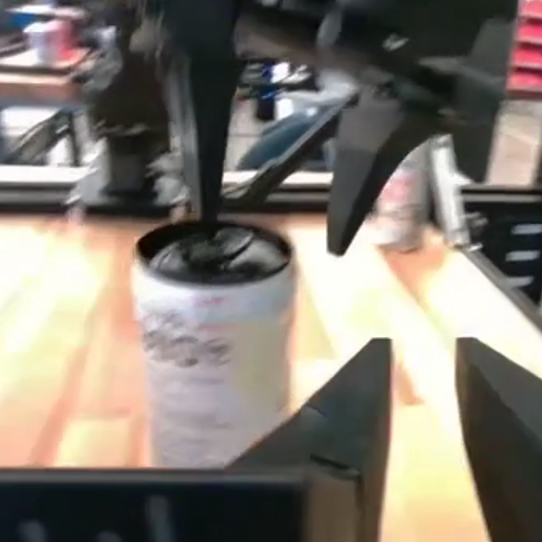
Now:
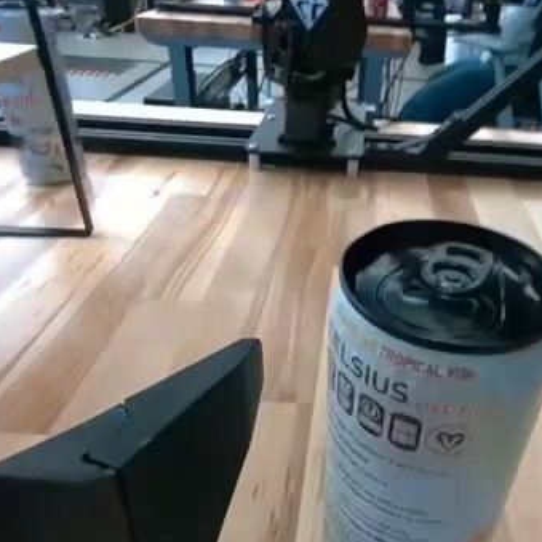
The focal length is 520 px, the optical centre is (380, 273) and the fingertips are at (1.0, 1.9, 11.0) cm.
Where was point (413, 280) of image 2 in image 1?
[191, 252]
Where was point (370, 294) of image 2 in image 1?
[161, 266]
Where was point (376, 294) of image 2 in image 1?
[165, 265]
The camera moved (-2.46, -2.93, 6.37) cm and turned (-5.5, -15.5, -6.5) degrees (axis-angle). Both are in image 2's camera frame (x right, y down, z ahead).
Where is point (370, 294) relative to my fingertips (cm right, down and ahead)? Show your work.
Same point in image 1: (161, 266)
Lens distortion: small
Corrected for the turn = (161, 266) rotated by (5.5, 15.5, 6.5) degrees = (317, 202)
Shift in y = 202 - 294 = -92 px
Pixels from centre = 202 - 273 = -71 px
Depth = (focal length * move down - pixels from centre * move ahead) / shift = (520 * (-2.93) - (-71) * 6.37) / (-92) = (-1523.6 - (-452.27)) / (-92) = -1071.33 / (-92) = 11.6 cm
Right of the camera = (x - centre x) * depth / focal length = (370 - 380) * 11.6 / 520 = -0.2 cm
Down from the camera = (y - centre y) * depth / focal length = (294 - 273) * 11.6 / 520 = 0.5 cm
Offset = (right, down, depth) - fingertips = (-0.2, 0.5, 11.6) - (1.0, 1.9, 11.0) = (-1.2, -1.4, 0.6) cm
Is that point where the fingertips would close? maybe
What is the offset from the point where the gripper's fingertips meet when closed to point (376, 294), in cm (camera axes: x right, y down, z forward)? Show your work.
Same point in image 1: (165, 265)
Lens distortion: small
Corrected for the turn = (165, 265) rotated by (5.5, 15.5, 6.5) degrees = (320, 202)
Shift in y = 202 - 294 = -92 px
Pixels from centre = 202 - 273 = -71 px
Depth = (focal length * move down - pixels from centre * move ahead) / shift = (520 * (-2.93) - (-71) * 6.37) / (-92) = (-1523.6 - (-452.27)) / (-92) = -1071.33 / (-92) = 11.6 cm
Right of the camera = (x - centre x) * depth / focal length = (376 - 380) * 11.6 / 520 = -0.1 cm
Down from the camera = (y - centre y) * depth / focal length = (294 - 273) * 11.6 / 520 = 0.5 cm
Offset = (right, down, depth) - fingertips = (-0.1, 0.5, 11.6) - (1.0, 1.9, 11.0) = (-1.1, -1.4, 0.6) cm
Is that point where the fingertips would close? maybe
